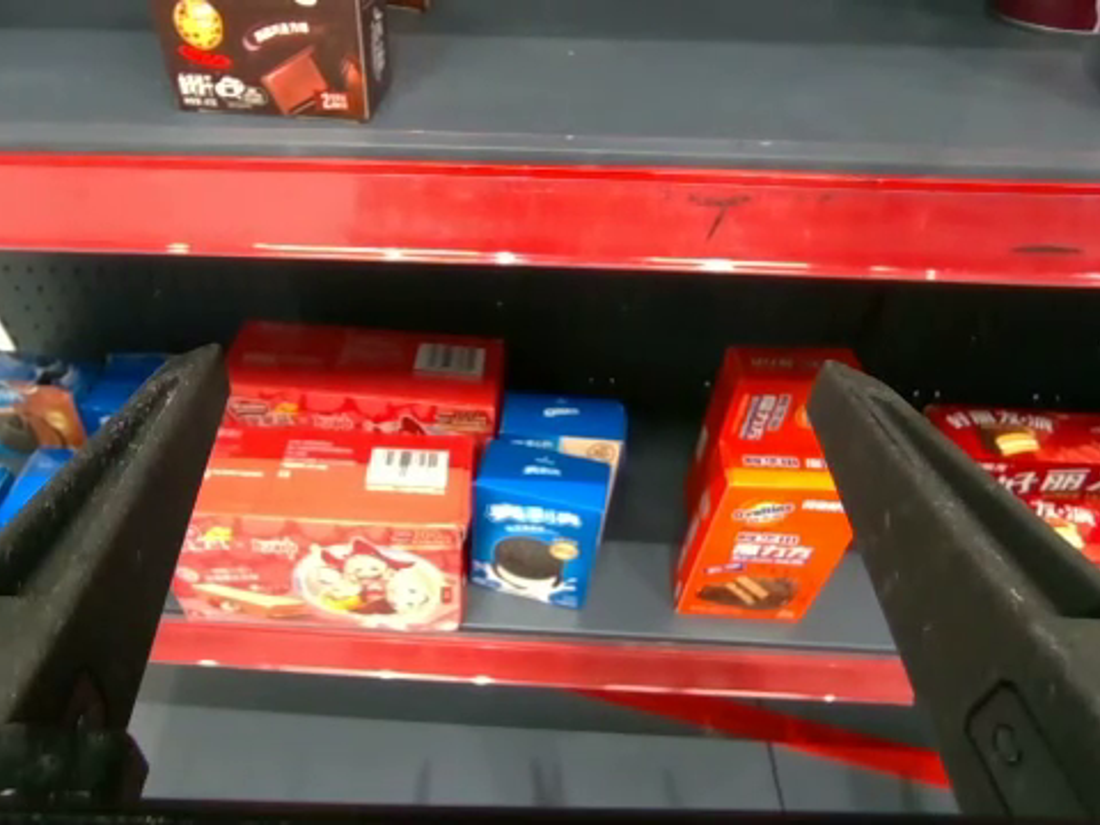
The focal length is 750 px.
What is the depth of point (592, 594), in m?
0.652
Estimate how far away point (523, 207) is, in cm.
31.1
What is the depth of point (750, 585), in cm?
60.8
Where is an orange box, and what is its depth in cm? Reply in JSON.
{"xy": [759, 496], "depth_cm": 54.0}
